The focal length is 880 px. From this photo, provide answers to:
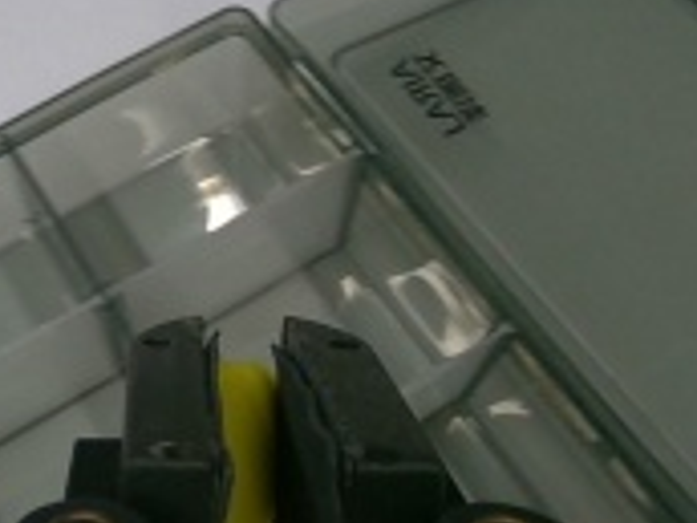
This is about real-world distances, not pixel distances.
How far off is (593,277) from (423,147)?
0.051 metres

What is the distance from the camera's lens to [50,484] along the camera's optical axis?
7.59 inches

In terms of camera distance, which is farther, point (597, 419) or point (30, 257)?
point (30, 257)

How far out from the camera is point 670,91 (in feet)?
0.848

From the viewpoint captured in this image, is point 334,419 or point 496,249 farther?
point 496,249

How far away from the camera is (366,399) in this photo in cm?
8.0

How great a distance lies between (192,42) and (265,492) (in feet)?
0.484

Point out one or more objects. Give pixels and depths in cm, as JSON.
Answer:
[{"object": "organiser box", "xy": [593, 225], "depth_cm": 23.4}]

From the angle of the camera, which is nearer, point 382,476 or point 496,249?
point 382,476

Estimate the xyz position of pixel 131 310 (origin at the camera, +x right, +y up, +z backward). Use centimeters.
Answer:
(-4.6, -1.0, -18.2)

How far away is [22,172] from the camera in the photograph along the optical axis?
18.4 cm

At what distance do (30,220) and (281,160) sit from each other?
68 millimetres

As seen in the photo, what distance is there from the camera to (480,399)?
21.3 cm

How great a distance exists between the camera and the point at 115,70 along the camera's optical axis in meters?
0.202

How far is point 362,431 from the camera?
0.073m

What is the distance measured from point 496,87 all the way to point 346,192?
6.2 centimetres

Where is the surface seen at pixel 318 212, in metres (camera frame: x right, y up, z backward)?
(-0.008, 0.011, -0.207)

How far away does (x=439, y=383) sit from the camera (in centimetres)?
18.5
